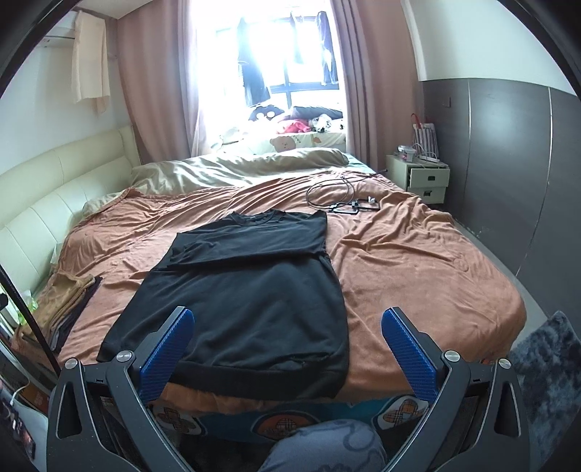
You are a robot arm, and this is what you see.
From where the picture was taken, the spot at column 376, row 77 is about 1.4 m away.
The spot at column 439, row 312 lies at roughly 0.4 m from the camera.
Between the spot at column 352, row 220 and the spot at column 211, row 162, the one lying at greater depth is the spot at column 211, row 162.
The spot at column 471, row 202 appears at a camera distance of 1.3 m.
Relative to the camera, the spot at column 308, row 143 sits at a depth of 1.8 m.
